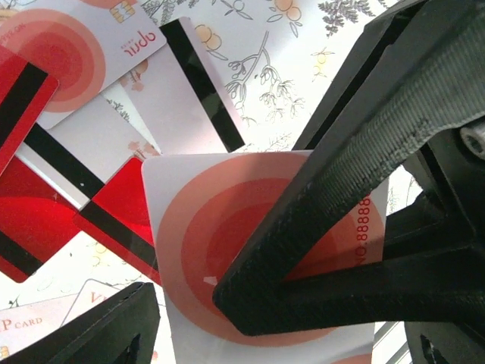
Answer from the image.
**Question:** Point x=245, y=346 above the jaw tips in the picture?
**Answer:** no

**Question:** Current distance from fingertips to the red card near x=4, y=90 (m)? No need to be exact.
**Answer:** ~0.19 m

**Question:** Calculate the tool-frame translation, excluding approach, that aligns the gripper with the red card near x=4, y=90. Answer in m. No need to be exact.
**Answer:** left by 0.15 m; up by 0.04 m

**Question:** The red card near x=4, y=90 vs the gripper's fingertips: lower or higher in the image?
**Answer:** higher

